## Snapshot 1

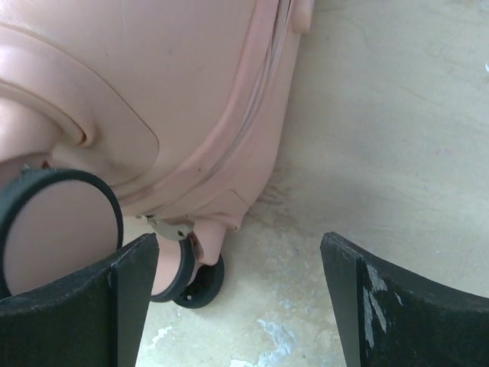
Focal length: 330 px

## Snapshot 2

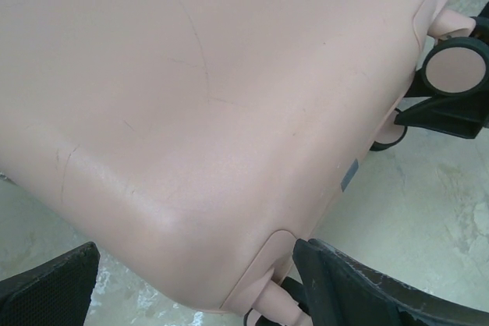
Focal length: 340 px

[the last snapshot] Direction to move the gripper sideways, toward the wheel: right.
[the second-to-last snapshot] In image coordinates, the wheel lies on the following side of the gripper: left.
